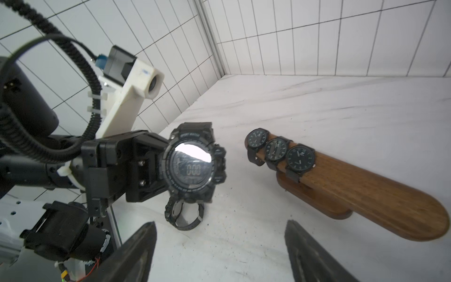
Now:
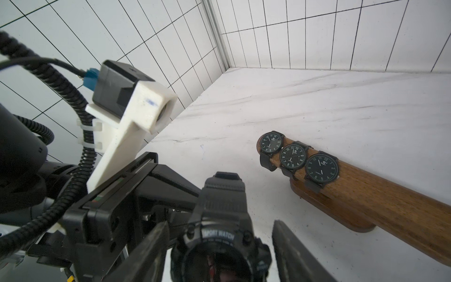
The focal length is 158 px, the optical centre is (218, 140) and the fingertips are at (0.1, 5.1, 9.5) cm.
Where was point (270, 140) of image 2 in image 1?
[256, 136]
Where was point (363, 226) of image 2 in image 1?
[340, 213]
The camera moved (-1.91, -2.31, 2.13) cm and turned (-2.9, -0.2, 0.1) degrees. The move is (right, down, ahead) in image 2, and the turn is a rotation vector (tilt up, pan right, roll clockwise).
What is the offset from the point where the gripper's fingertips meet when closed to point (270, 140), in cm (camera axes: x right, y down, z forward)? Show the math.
In image 1: (256, 136)
Lens distortion: small
Corrected for the turn = (256, 136) rotated by (2.9, 0.2, -0.1) degrees = (257, 128)
Parallax in x = 257 − 270 = -13 px
Pixels from centre = 257 − 218 = 39 px
Depth = (focal length × move right − pixels from centre × move ahead) ÷ parallax = (158 × (-1.91) − 39 × 2.13) ÷ (-13) = (-301.78 − 83.07) ÷ (-13) = -384.85 ÷ (-13) = 29.6 cm
Right of the camera = (x − centre x) × depth ÷ focal length = (270 − 218) × 29.6 ÷ 158 = 9.7 cm
Down from the camera = (y − centre y) × depth ÷ focal length = (140 − 140) × 29.6 ÷ 158 = 0.0 cm
Offset = (right, down, depth) − fingertips = (9.7, 0.0, 29.6) − (0.1, 5.1, 9.5) = (9.6, -5.1, 20.1) cm
Between the fingers? no
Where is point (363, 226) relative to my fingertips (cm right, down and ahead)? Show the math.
In image 1: (340, 213)
Lens distortion: small
Corrected for the turn = (340, 213) rotated by (2.9, 0.2, -0.1) degrees = (338, 203)
Parallax in x = 338 − 363 = -25 px
Pixels from centre = 338 − 218 = 120 px
Depth = (focal length × move right − pixels from centre × move ahead) ÷ parallax = (158 × (-1.91) − 120 × 2.13) ÷ (-25) = (-301.78 − 255.6) ÷ (-25) = -557.38 ÷ (-25) = 22.3 cm
Right of the camera ≈ 20.4 cm
Down from the camera ≈ 11.3 cm
Offset = (right, down, depth) − fingertips = (20.4, 11.3, 22.3) − (0.1, 5.1, 9.5) = (20.3, 6.2, 12.8) cm
Between the fingers? no
